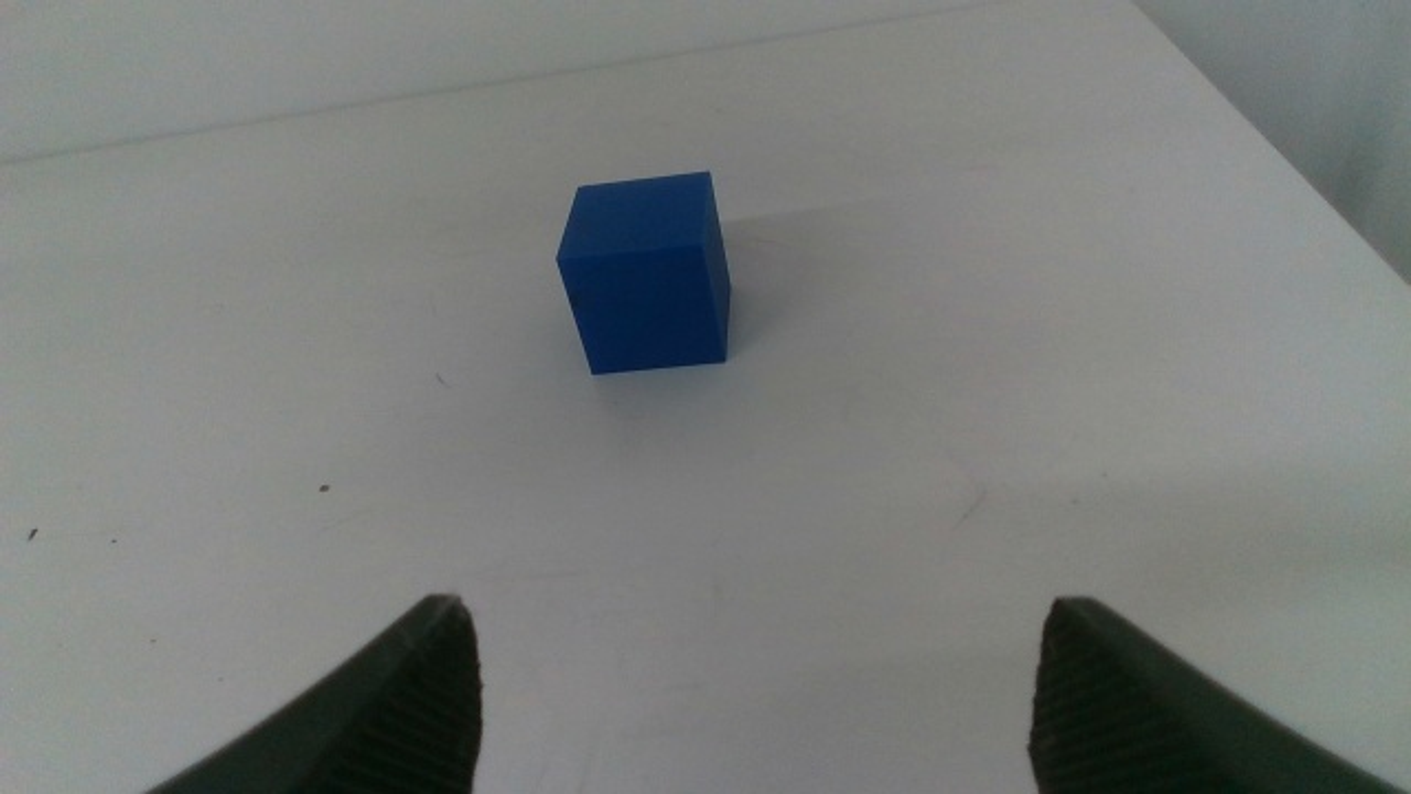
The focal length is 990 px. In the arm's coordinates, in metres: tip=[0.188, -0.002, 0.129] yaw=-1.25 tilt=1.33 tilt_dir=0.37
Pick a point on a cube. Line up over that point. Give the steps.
Cube: at (642, 274)
Going straight down, the gripper lands: below the image
Error right in the image ≈ -0.038 m
Error up in the image ≈ 0.221 m
Image right, in the arm's axes = (cos(yaw), sin(yaw)) = (cos(-1.25), sin(-1.25)) = (0.315, -0.949)
Image up, in the arm's axes = (-sin(yaw), cos(yaw)) = (0.949, 0.315)
Move = error right · image right + error up · image up = -0.038 · (0.315, -0.949) + 0.221 · (0.949, 0.315) = (0.198, 0.106) m
Goal = tip + move = (0.188, -0.002) + (0.198, 0.106) = (0.386, 0.104) m
Length of the move = √(0.198² + 0.106²) = 0.225 m
Lined up to begin with (within 0.02 m)? 0.225 ≥ 0.02, so no
